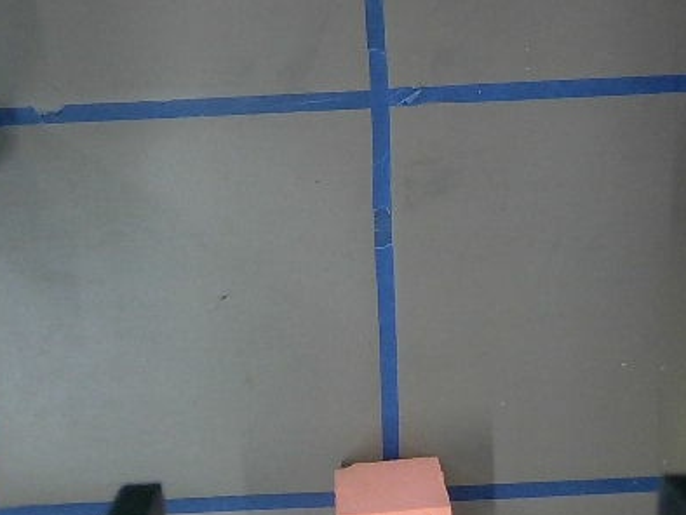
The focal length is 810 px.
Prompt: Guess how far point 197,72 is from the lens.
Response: 17.2 inches

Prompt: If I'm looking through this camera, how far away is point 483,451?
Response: 19.3 inches

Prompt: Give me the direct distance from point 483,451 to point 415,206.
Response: 6.1 inches

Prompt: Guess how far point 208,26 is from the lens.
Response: 17.0 inches

